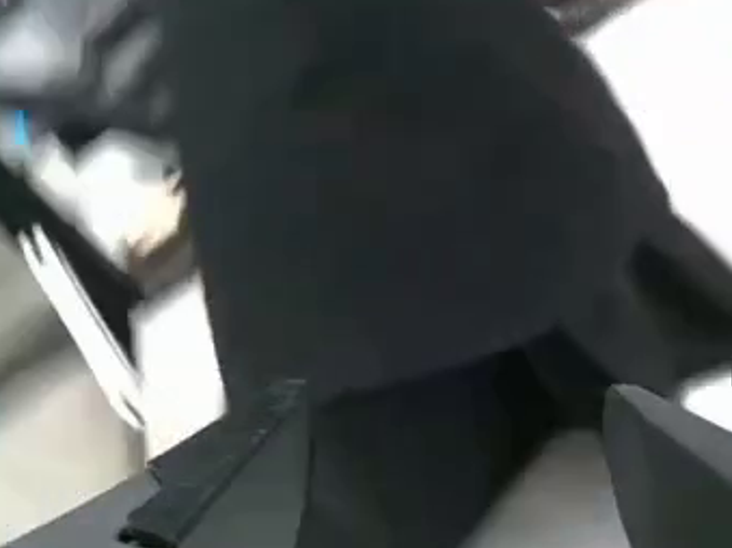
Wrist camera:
What's the extra depth of the point at (594,492) beyond the point at (303,443) (mm)? A rough figure will do. Say it as you would aloud. -> two hundred twenty-nine millimetres
Which of the point at (689,91) and the point at (266,510) is the camera farther from? -> the point at (689,91)
The point at (612,5) — depth (mm)? A rough figure will do. Say it as you would aloud. -> six hundred five millimetres
The point at (661,44) vs the point at (186,508): is the first one nearer the camera? Yes or no? -> no
